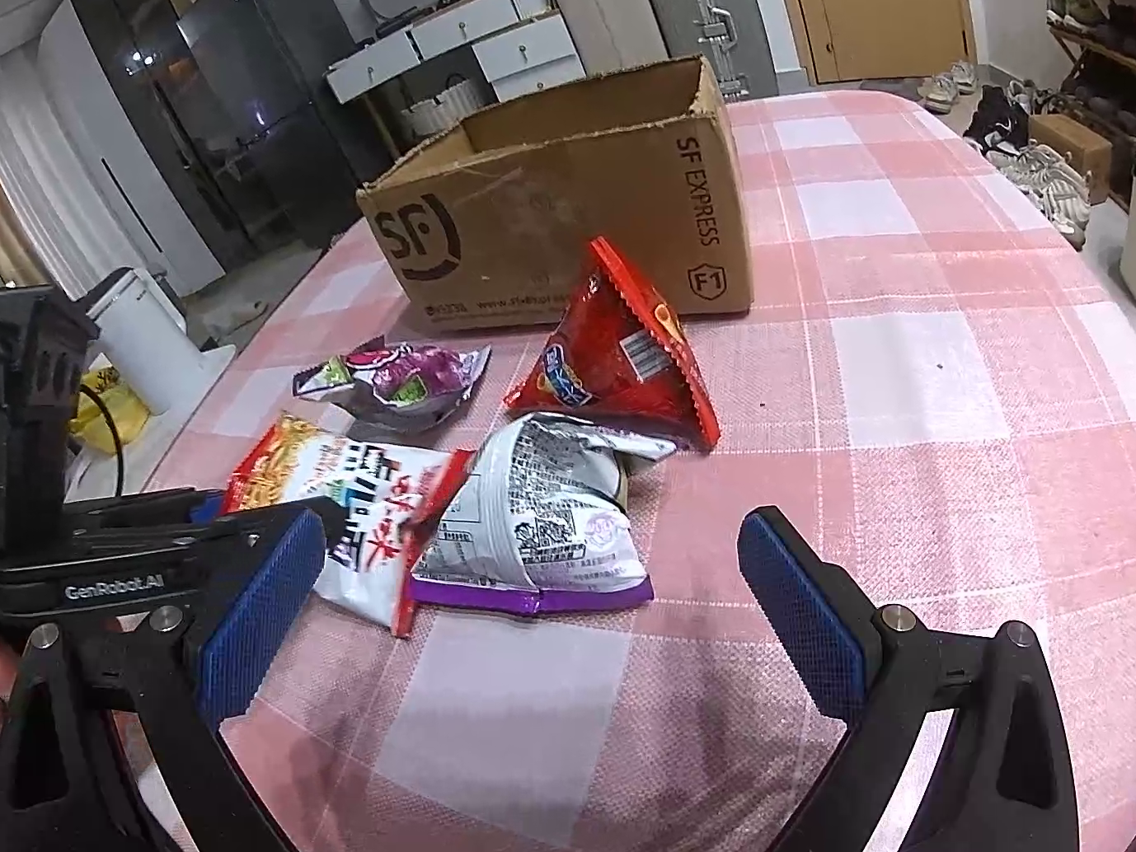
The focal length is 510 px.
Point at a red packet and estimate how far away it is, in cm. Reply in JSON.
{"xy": [620, 356], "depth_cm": 20.8}
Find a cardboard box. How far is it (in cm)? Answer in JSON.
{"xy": [487, 218], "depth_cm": 26.5}
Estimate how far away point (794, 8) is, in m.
1.650
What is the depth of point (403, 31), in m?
1.710
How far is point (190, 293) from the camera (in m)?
3.189
